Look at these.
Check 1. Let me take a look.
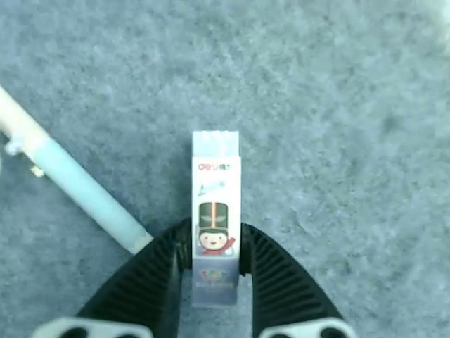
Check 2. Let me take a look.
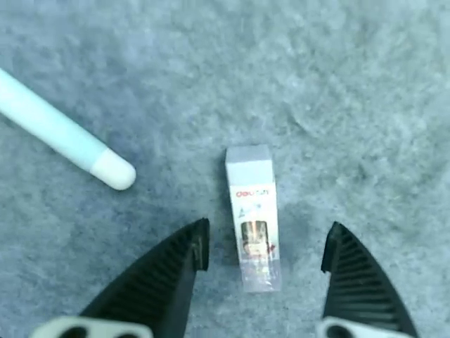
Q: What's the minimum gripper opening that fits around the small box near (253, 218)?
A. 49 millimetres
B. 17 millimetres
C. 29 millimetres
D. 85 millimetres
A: B. 17 millimetres
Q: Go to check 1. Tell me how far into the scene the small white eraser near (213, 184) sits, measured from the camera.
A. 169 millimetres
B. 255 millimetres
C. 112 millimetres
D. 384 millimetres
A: C. 112 millimetres
